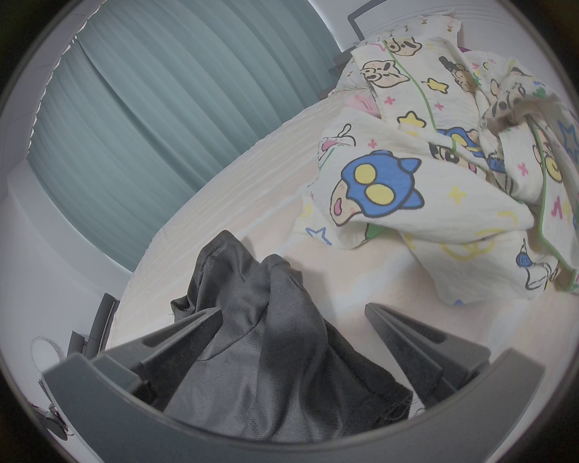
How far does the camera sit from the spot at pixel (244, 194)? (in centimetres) 33.2 cm
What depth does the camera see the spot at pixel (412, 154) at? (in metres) 0.064 m
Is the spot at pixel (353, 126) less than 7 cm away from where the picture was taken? no
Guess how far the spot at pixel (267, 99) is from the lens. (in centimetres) 92.5 cm
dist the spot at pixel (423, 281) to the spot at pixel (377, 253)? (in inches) 1.4 in
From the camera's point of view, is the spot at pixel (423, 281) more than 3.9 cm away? yes
